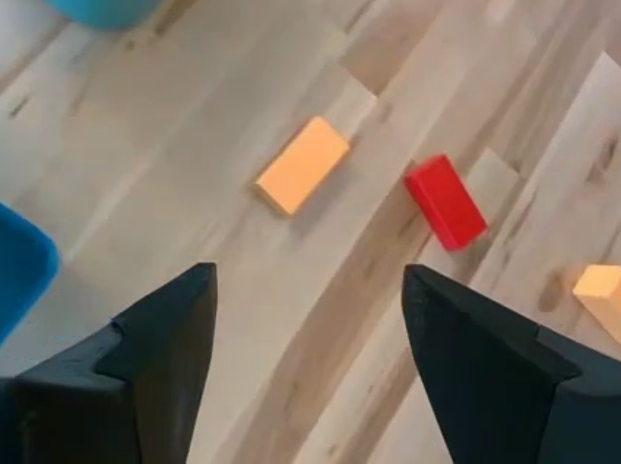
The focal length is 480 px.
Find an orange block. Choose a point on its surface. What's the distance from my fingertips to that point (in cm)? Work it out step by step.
Where the fingertips would meet: at (318, 288), depth ~ 11.0 cm
Orange block: at (303, 165), depth ~ 29.1 cm
Forward = object depth - fingertip depth = 29.1 - 11.0 = 18.1 cm
Right of the fingertips ~ 0.7 cm
Down from the fingertips ~ -4.4 cm
Distance = sqrt(forward**2 + right**2 + down**2) = sqrt(18.1**2 + 0.7**2 + (-4.4)**2) = 18.6 cm
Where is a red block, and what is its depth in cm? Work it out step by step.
Pixel: (443, 202)
Edges: (421, 162), (469, 244)
Size in pixels = sqrt((469 - 421)**2 + (244 - 162)**2) = 95 px
Real size ~ 6.4 cm
Depth = focal length * real size / size in pixels = 480 * 6.4 / 95 = 32.3 cm
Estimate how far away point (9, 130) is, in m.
0.261
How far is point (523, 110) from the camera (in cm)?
35.9
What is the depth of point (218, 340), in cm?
28.0
